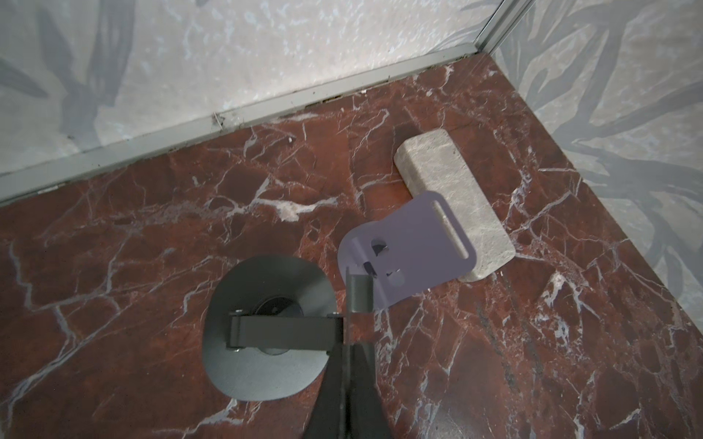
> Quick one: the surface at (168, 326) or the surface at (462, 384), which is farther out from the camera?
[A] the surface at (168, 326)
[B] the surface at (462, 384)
[B]
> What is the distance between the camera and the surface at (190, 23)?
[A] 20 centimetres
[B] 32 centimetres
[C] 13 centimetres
[A]
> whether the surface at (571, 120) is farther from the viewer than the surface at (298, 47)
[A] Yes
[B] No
[A]
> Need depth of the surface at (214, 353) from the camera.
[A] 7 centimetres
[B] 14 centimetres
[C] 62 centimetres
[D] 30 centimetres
[B]
